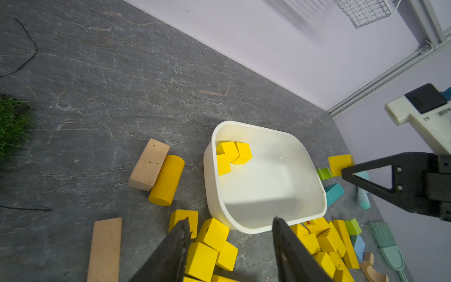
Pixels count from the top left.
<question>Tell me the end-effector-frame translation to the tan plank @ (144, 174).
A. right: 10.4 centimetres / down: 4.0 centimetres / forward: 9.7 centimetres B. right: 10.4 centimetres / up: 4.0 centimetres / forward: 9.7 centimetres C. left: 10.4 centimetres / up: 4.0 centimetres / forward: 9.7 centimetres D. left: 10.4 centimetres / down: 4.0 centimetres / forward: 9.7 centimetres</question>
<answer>D</answer>
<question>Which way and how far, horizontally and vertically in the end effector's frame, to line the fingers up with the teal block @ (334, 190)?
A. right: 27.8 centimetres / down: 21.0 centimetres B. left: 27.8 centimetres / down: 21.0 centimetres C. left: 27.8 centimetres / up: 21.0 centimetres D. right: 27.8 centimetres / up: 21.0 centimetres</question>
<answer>A</answer>
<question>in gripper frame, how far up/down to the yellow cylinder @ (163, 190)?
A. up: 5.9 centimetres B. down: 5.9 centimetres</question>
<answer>B</answer>
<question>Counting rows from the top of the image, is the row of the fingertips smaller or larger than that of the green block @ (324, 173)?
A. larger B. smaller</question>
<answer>A</answer>
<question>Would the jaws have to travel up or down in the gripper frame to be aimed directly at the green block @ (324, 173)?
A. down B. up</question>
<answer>A</answer>
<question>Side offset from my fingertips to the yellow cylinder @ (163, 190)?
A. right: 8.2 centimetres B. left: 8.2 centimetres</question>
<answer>B</answer>
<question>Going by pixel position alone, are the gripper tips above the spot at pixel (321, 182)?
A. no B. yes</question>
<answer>A</answer>
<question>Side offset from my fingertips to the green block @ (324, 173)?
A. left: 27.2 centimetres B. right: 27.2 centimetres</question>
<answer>B</answer>
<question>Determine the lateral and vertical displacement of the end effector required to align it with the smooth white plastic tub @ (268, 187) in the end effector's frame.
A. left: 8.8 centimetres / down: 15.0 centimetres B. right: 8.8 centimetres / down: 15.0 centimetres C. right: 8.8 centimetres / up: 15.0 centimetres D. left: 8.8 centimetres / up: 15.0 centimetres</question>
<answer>B</answer>
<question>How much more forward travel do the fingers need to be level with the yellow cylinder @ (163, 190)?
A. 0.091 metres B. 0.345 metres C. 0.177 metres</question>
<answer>A</answer>
